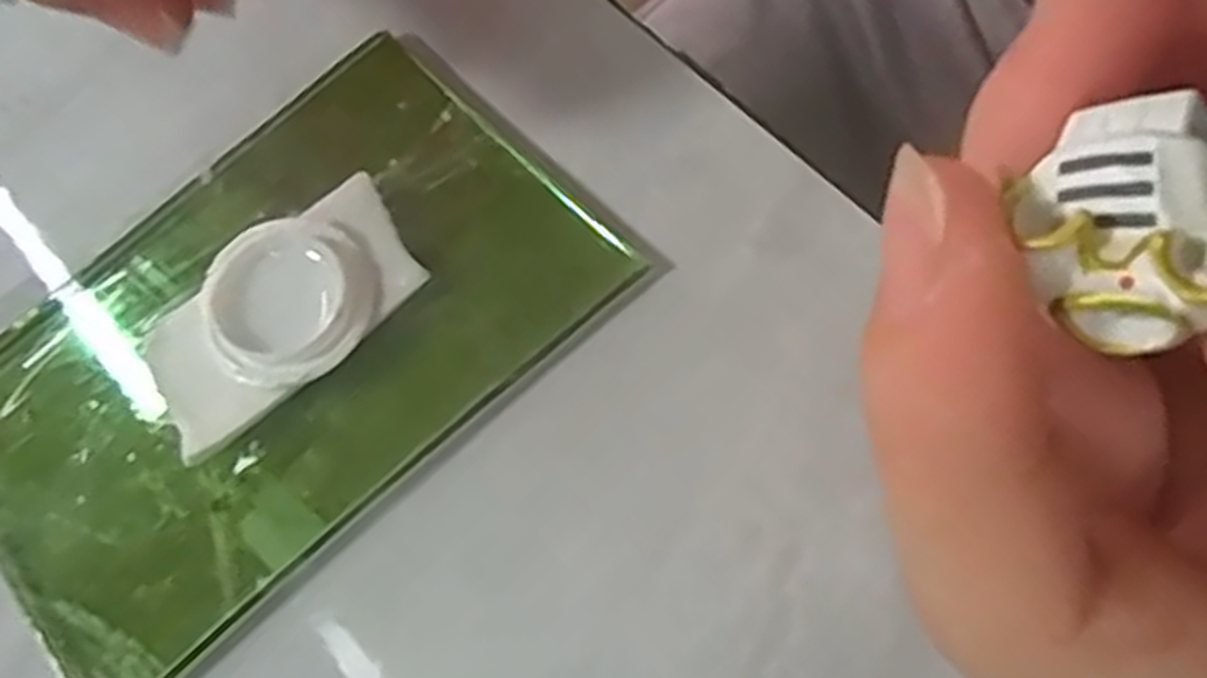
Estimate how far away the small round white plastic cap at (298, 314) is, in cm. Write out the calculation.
Opposite edges: (198, 298), (378, 298)
Actual size ~ 2.9 cm
Apparent size = 378 - 198 = 180 px
Focal length ~ 1050 px
Distance from the camera = focal length * actual size / apparent size = 1050 * 2.9 / 180 = 16.9 cm
